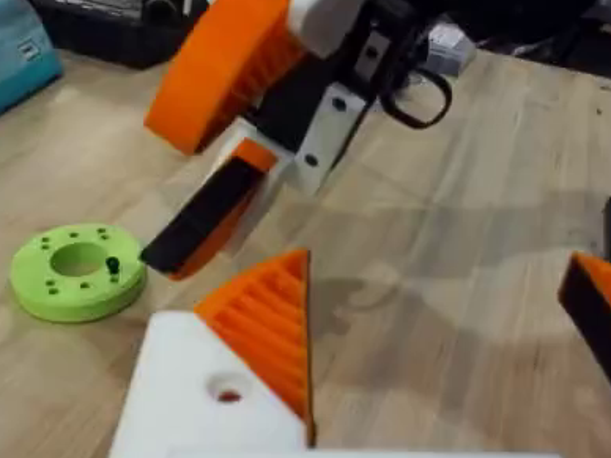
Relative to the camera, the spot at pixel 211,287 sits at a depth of 0.413 m.
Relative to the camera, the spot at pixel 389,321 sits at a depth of 0.405 m.
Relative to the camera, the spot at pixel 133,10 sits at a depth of 0.711 m.
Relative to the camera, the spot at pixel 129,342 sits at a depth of 0.364 m.
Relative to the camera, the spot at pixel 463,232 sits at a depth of 0.503 m.
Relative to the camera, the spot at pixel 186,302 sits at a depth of 0.397 m.
